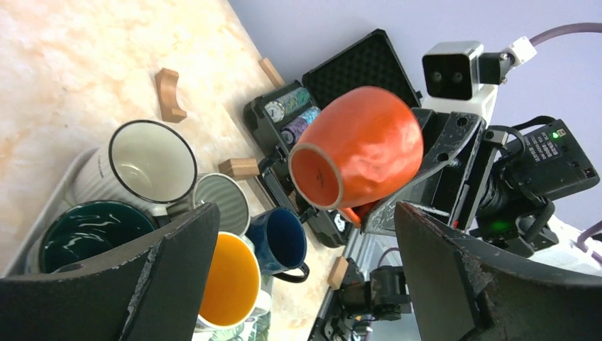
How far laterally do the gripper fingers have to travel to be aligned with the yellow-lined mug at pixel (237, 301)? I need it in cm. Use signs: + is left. 6.8
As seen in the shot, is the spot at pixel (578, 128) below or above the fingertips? above
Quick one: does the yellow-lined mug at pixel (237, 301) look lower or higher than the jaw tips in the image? lower
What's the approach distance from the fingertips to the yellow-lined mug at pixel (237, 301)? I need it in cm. 1.5
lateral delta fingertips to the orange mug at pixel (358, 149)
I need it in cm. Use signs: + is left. -2.5
